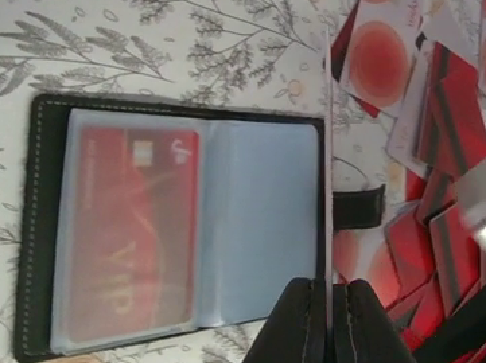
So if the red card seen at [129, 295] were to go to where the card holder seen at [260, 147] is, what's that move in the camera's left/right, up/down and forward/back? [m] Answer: Right 0.050m, up 0.059m, forward 0.046m.
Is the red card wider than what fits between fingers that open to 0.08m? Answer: No.
